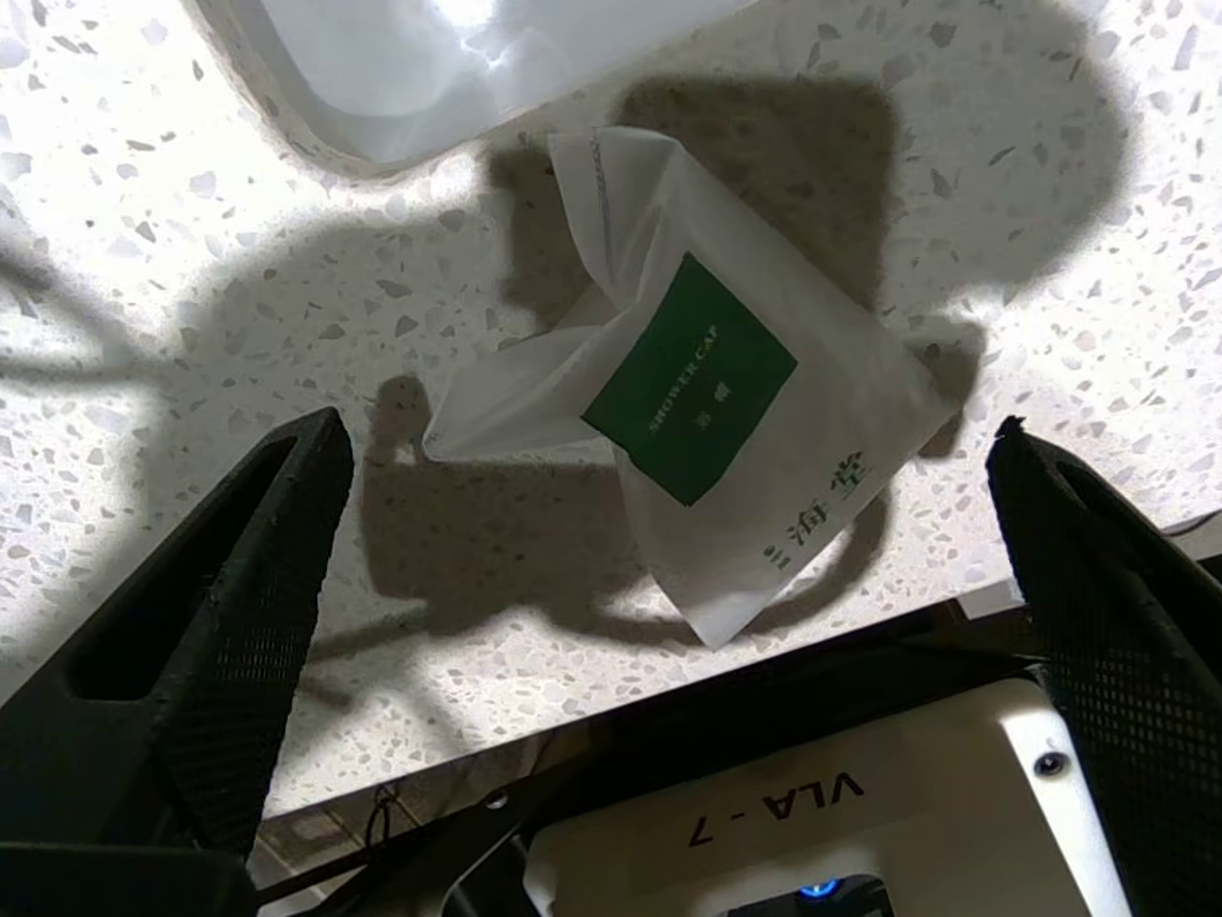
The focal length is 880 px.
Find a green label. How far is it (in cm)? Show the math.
Location: (687, 395)
Opposite edges: (637, 466), (744, 305)
Size in pixels = √((744 - 637)² + (466 - 305)²) = 193 px
Real size ≈ 2.9 cm
Depth = focal length · real size / size in pixels = 880 · 2.9 / 193 = 13.2 cm
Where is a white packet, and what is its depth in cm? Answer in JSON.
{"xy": [765, 405], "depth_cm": 13.8}
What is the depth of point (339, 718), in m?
0.212
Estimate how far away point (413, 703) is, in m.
0.210
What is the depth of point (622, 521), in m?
0.181
